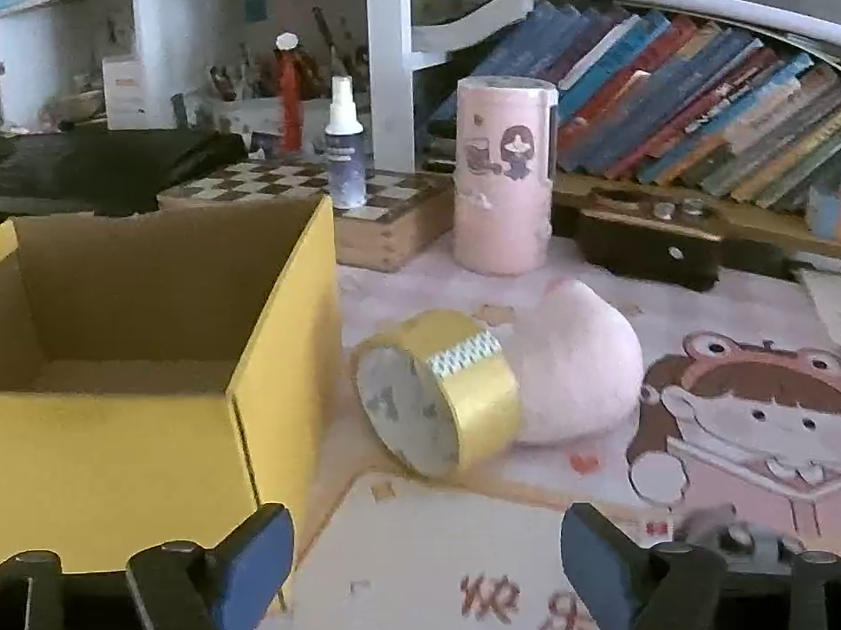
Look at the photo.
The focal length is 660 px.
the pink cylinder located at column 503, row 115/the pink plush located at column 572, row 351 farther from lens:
The pink cylinder.
